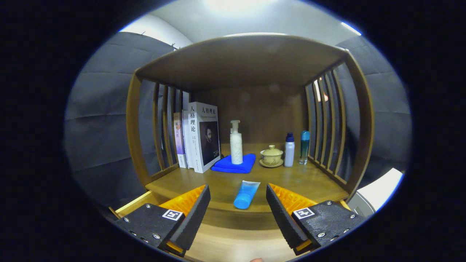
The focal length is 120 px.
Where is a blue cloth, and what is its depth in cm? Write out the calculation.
Position in the image: (224, 166)
Edges: (212, 166), (254, 163)
Span in pixels = √((254 − 212)² + (166 − 163)²) = 42 px
Actual span ≈ 15.6 cm
Depth = focal length × actual span ÷ span in pixels = 120 × 15.6 ÷ 42 = 44.6 cm
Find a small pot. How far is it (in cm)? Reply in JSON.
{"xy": [271, 154], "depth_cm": 39.8}
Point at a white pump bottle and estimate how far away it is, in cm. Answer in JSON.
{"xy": [235, 135], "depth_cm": 44.1}
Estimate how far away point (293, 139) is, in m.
0.389
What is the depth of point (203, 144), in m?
0.410
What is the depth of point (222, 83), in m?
0.447
